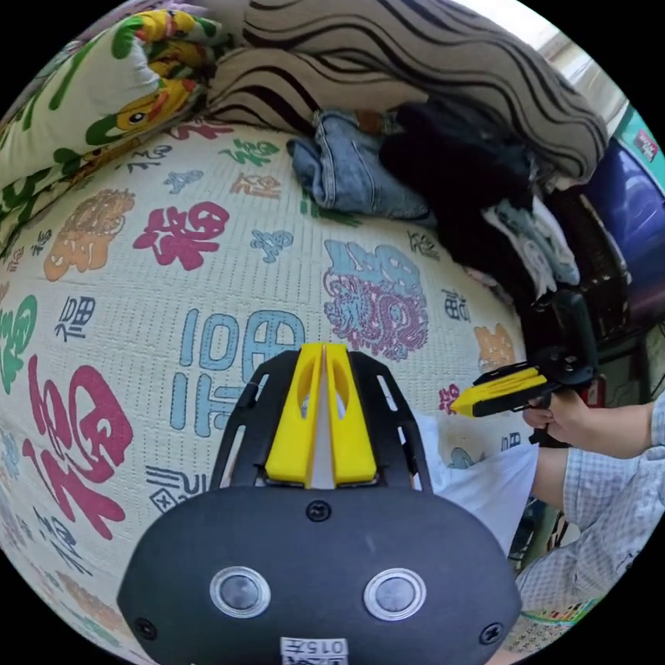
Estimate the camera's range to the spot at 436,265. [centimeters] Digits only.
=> 40.2
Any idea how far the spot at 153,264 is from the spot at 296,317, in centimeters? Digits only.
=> 20.7
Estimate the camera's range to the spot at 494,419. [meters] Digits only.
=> 0.341
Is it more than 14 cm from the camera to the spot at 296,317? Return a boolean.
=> True
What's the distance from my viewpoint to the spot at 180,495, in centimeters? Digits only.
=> 15.6
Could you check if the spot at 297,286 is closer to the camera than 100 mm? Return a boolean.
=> False
